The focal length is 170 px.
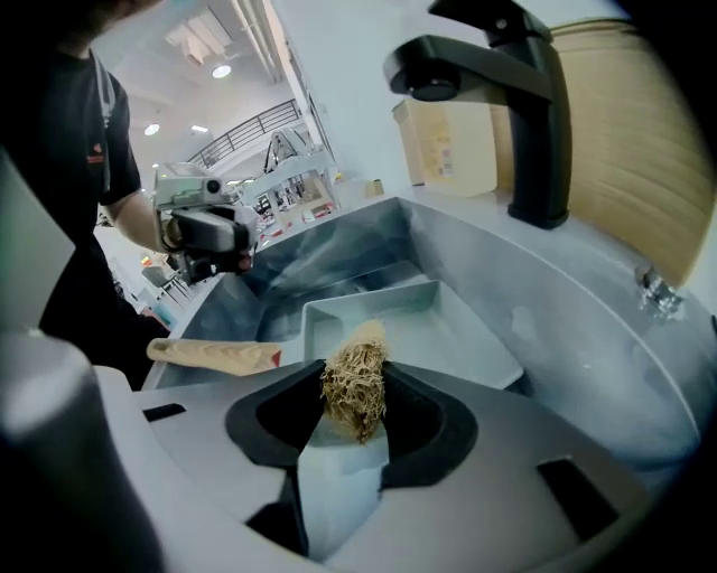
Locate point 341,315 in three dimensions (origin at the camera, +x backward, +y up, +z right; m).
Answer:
(-0.231, -0.047, -0.022)

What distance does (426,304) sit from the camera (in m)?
0.241

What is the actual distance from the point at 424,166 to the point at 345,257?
20.8 cm

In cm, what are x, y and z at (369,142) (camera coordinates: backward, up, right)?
(-68.4, 67.5, 6.1)

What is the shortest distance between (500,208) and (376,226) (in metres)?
0.200

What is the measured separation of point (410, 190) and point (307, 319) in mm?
274

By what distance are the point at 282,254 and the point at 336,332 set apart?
0.180m

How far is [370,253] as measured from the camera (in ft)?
1.081

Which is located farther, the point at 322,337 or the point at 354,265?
the point at 354,265

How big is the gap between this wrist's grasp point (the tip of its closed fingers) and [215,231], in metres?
0.151

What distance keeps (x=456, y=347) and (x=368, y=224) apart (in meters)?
0.238

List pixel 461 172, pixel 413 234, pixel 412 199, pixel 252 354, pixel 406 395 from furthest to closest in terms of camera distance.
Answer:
pixel 413 234, pixel 412 199, pixel 461 172, pixel 252 354, pixel 406 395

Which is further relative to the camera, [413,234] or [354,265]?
[354,265]

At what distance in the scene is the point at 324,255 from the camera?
314 mm

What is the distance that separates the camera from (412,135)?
359mm

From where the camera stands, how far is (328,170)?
1008 millimetres

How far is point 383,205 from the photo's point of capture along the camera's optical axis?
0.917 feet

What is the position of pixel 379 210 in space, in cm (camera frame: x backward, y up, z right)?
(-28.4, 12.5, 4.0)

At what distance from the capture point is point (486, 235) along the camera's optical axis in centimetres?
12.0

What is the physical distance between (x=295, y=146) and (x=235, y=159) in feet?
16.217

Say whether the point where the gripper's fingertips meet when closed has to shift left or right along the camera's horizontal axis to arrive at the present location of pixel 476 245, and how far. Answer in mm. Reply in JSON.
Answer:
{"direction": "right", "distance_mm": 120}

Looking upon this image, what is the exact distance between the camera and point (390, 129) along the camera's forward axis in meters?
0.452

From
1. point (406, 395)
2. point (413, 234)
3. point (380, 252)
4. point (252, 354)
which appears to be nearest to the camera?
point (406, 395)

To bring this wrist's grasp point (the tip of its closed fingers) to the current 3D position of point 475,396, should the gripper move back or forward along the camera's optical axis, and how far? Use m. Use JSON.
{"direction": "back", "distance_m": 0.061}

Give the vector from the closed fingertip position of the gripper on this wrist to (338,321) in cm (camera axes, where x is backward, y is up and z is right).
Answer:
(-12.4, -0.3, -1.8)

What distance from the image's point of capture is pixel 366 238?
0.310 meters

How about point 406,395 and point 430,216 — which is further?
point 430,216
